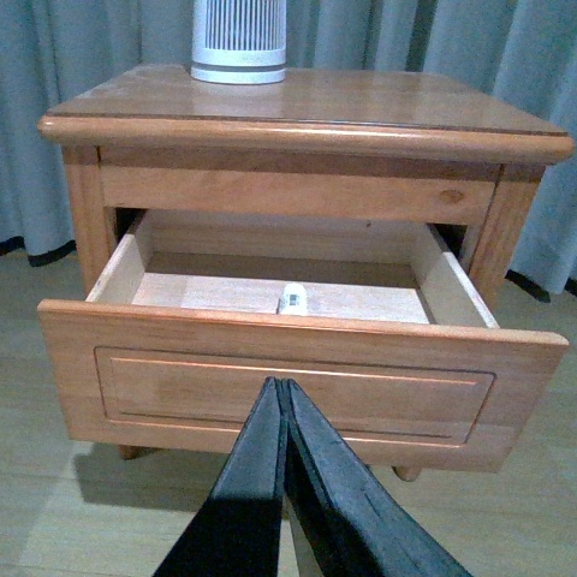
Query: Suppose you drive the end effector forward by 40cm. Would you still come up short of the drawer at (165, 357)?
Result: No.
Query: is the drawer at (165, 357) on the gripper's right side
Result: No.
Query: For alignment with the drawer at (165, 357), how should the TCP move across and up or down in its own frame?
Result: Left by 5.8cm; down by 14.7cm.
